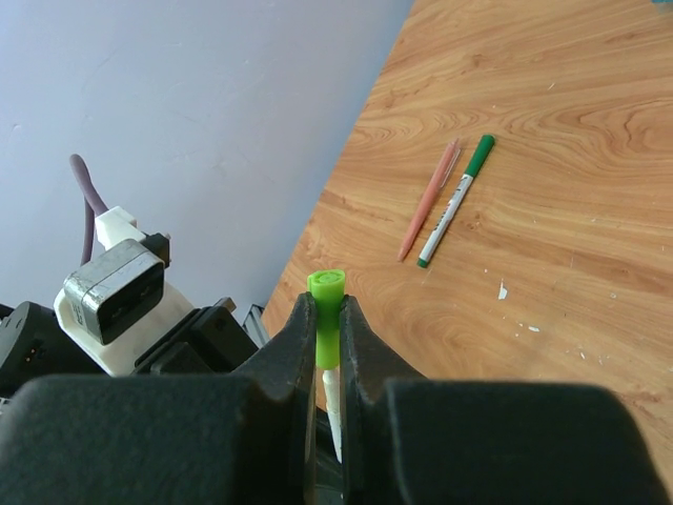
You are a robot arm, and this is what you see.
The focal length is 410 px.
What is the depth value of pixel (x=182, y=311)? Report lengths in cm. Leave out the unit.
=> 24.6
Which of pixel (x=60, y=270) and pixel (x=620, y=352) is at the greater distance from the camera?
=> pixel (x=60, y=270)
Depth to pixel (x=281, y=51), please. Report lengths in cm. Leave out the unit.
=> 71.9
Estimate the true distance between pixel (x=281, y=51) and pixel (x=182, y=311). Report lengths in cm. Leave out the unit.
=> 61.2
